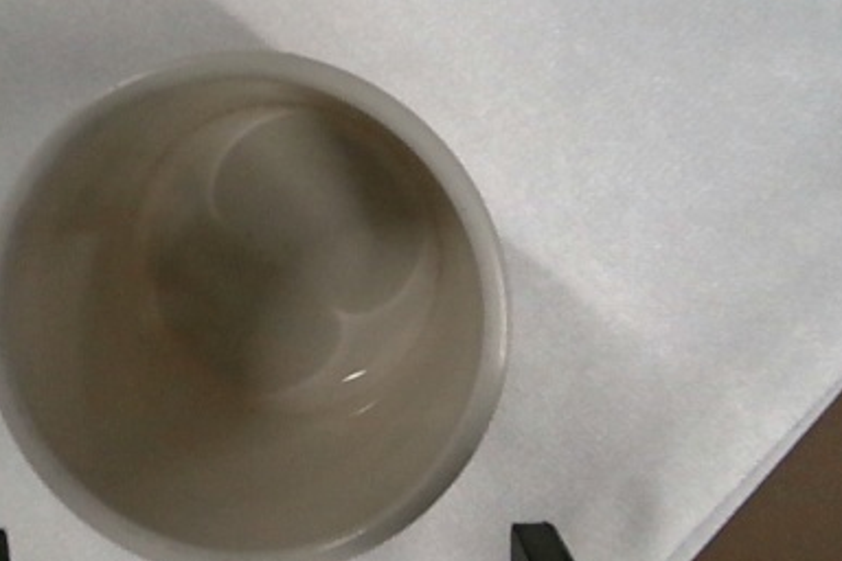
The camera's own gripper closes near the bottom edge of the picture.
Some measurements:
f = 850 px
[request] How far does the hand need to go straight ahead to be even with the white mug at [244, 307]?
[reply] Approximately 7.2 cm.
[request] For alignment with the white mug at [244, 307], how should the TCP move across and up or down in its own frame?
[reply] 0.9 cm to the left, 3.0 cm up.
